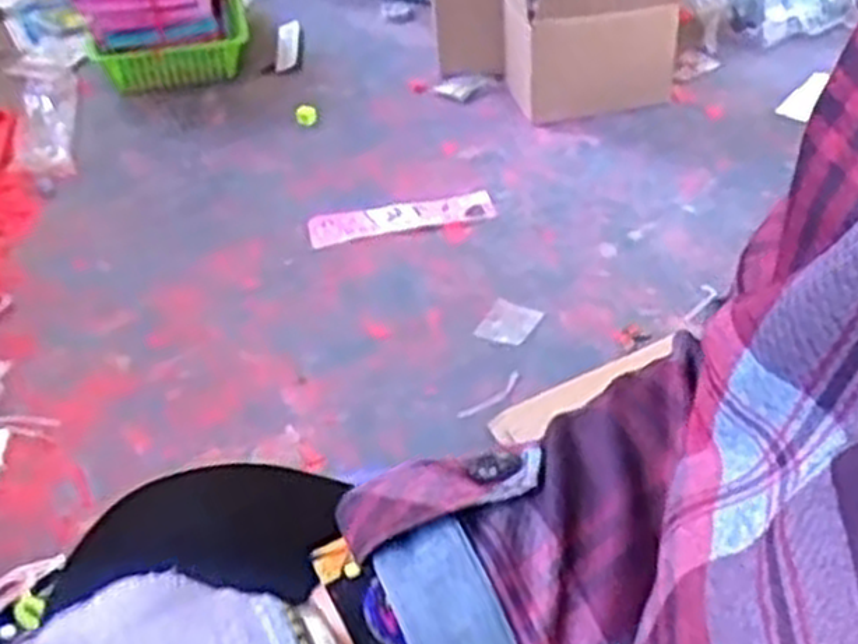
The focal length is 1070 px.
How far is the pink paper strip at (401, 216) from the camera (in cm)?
137.2
